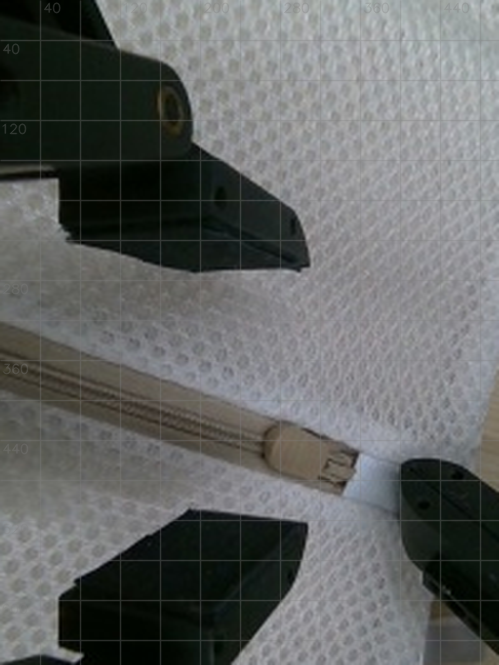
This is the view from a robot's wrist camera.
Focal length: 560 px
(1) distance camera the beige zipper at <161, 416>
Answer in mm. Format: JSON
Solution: {"estimate_mm": 122}
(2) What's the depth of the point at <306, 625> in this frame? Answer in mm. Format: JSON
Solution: {"estimate_mm": 132}
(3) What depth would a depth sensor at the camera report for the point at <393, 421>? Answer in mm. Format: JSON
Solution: {"estimate_mm": 143}
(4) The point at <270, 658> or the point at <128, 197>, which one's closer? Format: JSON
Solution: {"estimate": "point at <128, 197>"}
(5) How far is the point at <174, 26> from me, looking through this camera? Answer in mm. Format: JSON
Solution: {"estimate_mm": 119}
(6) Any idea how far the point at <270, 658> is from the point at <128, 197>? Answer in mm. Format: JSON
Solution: {"estimate_mm": 113}
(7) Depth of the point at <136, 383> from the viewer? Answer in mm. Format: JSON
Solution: {"estimate_mm": 120}
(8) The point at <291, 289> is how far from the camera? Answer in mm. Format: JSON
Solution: {"estimate_mm": 131}
